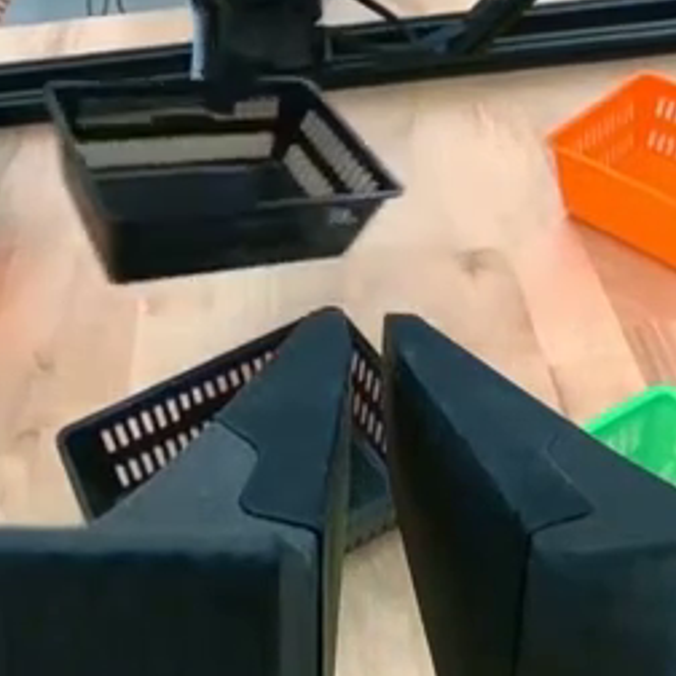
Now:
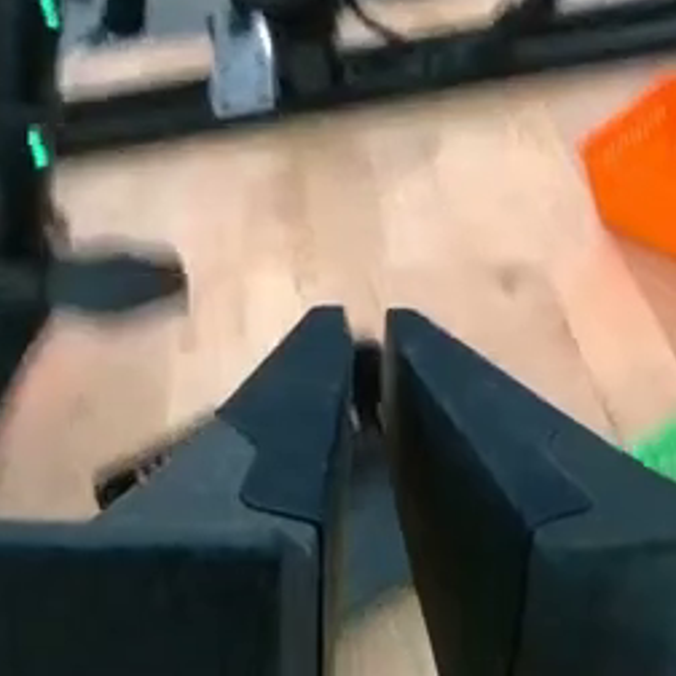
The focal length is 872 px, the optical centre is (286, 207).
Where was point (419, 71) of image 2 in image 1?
[398, 56]
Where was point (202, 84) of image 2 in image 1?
[184, 57]
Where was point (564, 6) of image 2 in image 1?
[544, 3]
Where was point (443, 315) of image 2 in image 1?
[408, 292]
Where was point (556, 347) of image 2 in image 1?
[513, 328]
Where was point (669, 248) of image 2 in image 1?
[628, 240]
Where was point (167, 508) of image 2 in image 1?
on the gripper
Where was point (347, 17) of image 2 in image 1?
out of view
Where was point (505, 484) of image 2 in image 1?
on the gripper
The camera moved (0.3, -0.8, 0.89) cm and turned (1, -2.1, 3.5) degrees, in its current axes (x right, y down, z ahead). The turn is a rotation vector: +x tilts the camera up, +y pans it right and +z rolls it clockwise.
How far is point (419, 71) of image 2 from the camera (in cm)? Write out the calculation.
Same point in image 1: (398, 56)
Lens distortion: small
Without the rotation = (398, 56) rotated by (-1, 2.1, -3.5) degrees = (421, 63)
Parallax in y = 63 - 71 = -8 px, too small to triangulate
Estimated depth ≈ 70.8 cm
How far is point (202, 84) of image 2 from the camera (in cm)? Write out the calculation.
Same point in image 1: (184, 57)
Lens distortion: small
Without the rotation = (184, 57) rotated by (-1, 2.1, -3.5) degrees = (208, 79)
Parallax in x = 208 - 202 = 6 px, too small to triangulate
Estimated depth ≈ 75.7 cm
